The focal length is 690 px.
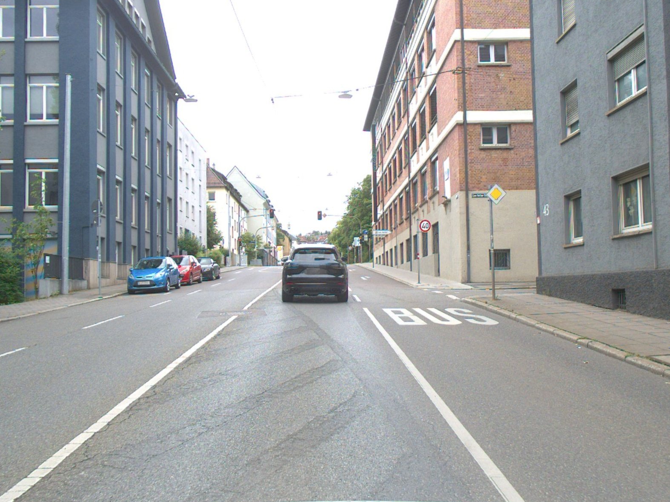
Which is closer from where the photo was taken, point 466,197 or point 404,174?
point 466,197

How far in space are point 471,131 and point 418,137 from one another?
41.0 feet

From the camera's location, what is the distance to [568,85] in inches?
707

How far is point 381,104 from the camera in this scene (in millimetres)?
68128

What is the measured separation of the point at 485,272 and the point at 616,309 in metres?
16.4

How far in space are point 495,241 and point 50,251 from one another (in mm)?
20264

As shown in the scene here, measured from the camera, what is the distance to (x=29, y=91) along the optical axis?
31.6 meters

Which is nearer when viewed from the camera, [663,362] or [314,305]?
[663,362]

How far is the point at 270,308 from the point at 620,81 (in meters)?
9.90

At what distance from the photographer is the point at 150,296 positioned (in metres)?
25.9

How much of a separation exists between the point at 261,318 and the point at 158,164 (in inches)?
1286

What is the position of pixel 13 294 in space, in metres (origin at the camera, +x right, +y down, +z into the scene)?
(-13.31, 1.72, 28.47)

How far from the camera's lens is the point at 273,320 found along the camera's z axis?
14.7 meters

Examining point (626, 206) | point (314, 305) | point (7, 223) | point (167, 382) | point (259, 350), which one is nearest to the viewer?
point (167, 382)

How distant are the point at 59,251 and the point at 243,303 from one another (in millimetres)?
15402

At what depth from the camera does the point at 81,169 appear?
3117 centimetres

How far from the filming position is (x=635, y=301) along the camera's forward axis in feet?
46.7

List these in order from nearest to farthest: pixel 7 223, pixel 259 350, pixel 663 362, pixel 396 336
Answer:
pixel 663 362 < pixel 259 350 < pixel 396 336 < pixel 7 223

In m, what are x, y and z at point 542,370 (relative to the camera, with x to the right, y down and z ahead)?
(2.69, 1.47, 8.91)

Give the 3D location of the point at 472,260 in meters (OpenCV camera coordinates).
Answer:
(6.28, 0.42, 31.53)

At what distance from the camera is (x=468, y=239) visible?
31.4m

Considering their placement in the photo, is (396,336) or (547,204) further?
(547,204)

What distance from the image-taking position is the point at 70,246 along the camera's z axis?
101 ft
